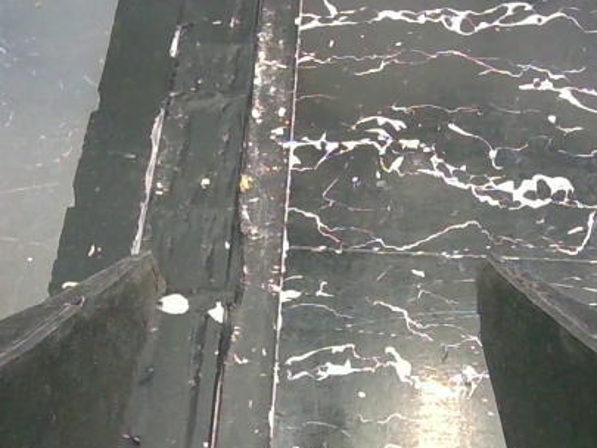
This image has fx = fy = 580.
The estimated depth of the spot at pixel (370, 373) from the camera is 36.1 centimetres.
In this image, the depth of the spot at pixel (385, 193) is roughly 40.8 centimetres.
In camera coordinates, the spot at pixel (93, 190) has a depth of 41.8 centimetres.
